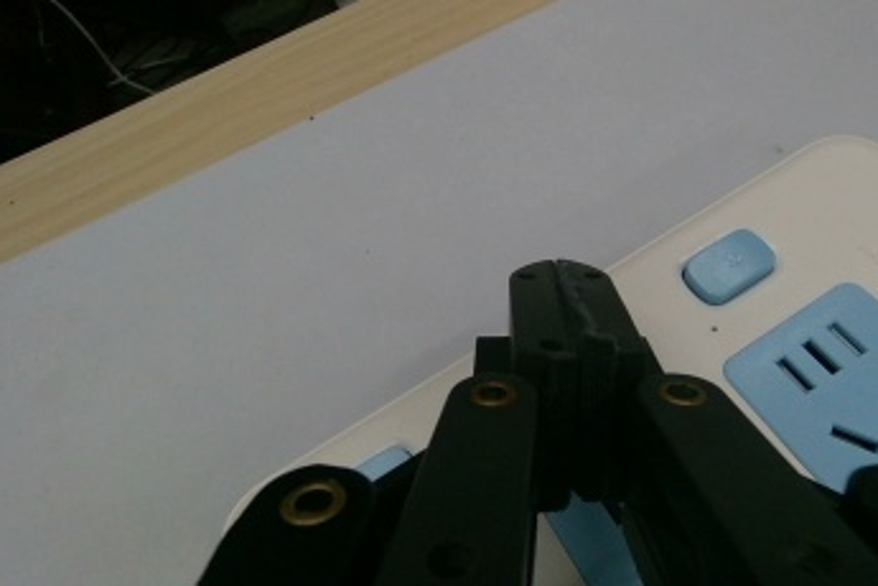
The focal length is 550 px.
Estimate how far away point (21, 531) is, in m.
0.145
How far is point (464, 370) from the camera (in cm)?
11.4
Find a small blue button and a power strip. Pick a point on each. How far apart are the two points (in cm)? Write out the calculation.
Small blue button: at (731, 263), depth ≈ 11.5 cm
Power strip: at (841, 294), depth ≈ 10.9 cm
Difference in the image plane ≈ 2.1 cm
Depth difference = 11.5 - 10.9 = 0.6 cm
Straight-line distance = sqrt(difference in the image plane^2 + depth difference^2) = sqrt(2.1^2 + 0.6^2) = 2.2 cm
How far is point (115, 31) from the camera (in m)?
1.329
